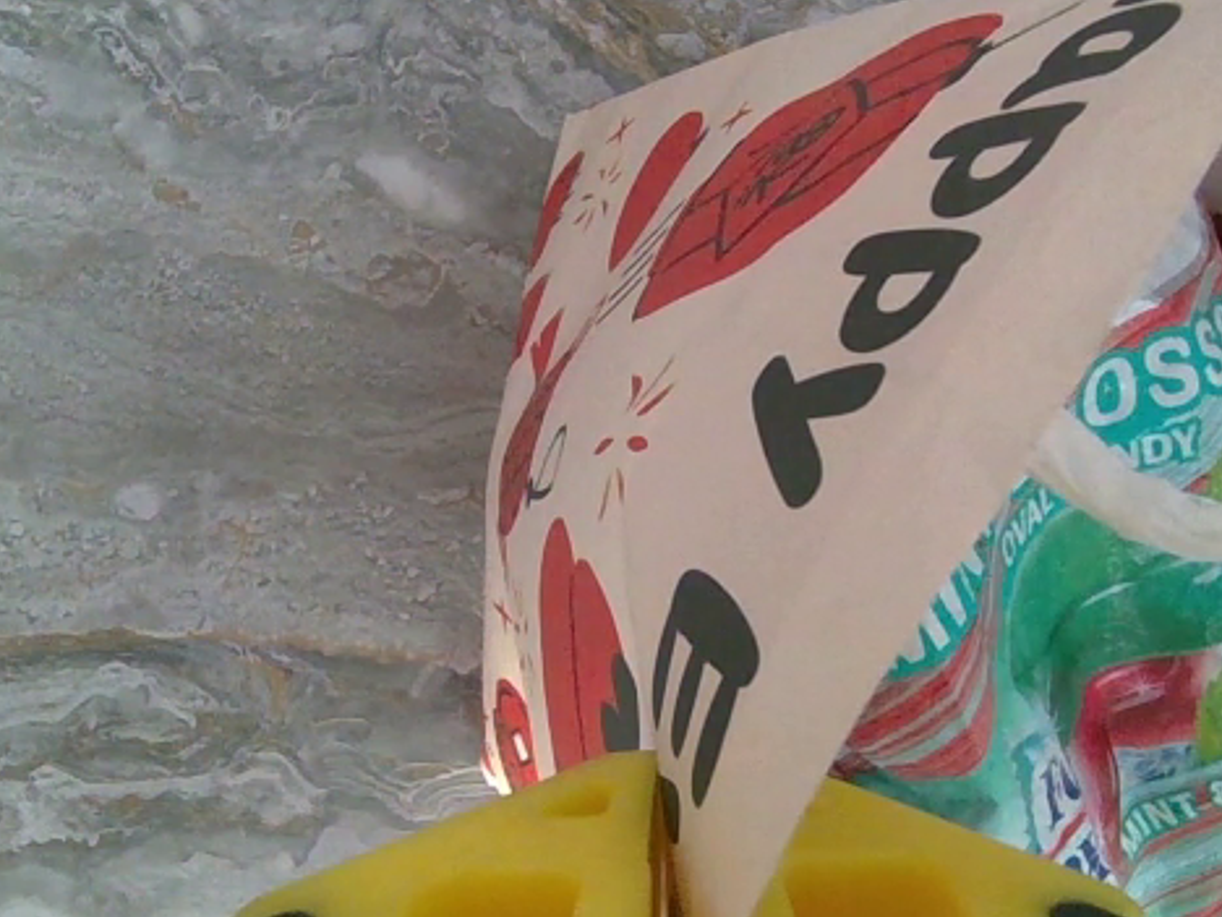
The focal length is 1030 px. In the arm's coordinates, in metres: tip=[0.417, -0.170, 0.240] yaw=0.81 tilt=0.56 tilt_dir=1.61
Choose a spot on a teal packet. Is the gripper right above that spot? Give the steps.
Teal packet: at (1173, 651)
Spot straight below the gripper: (370, 497)
Error right in the image ≈ 0.082 m
Error up in the image ≈ -0.001 m
Image right, in the arm's axes = (cos(yaw), sin(yaw)) = (cos(0.81), sin(0.81)) = (0.689, 0.724)
Image up, in the arm's axes = (-sin(yaw), cos(yaw)) = (-0.724, 0.689)
Move = error right * image right + error up * image up = 0.082 * (0.689, 0.724) + (-0.001) * (-0.724, 0.689) = (0.057, 0.059) m
Target = tip + move = (0.417, -0.170) + (0.057, 0.059) = (0.474, -0.111) m
Length of the move = sqrt(0.057^2 + 0.059^2) = 0.082 m
Lined up (within 0.02 m)? 0.082 >= 0.02, so no
